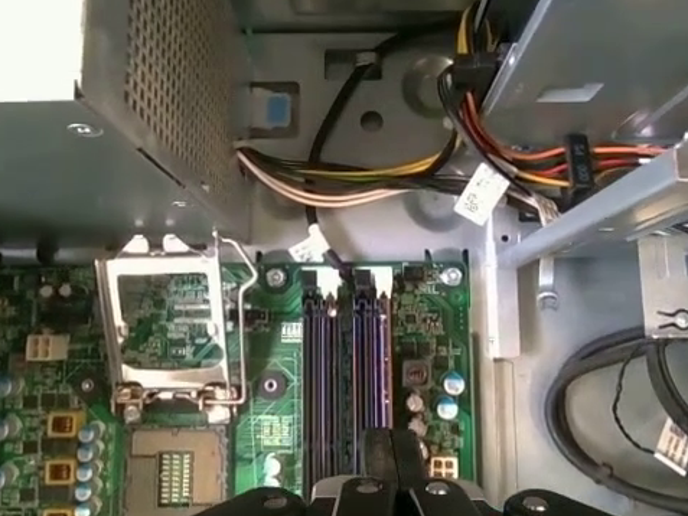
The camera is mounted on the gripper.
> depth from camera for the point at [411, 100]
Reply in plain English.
I'd say 255 millimetres.
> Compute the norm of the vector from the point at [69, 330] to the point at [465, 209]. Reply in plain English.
Around 166 millimetres.
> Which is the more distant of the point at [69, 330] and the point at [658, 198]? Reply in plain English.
The point at [69, 330] sits farther back.
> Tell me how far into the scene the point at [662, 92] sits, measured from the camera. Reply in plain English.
It's 185 millimetres away.
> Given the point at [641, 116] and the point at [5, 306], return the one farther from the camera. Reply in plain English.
the point at [5, 306]
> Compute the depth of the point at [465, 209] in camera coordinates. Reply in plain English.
Its depth is about 215 millimetres.
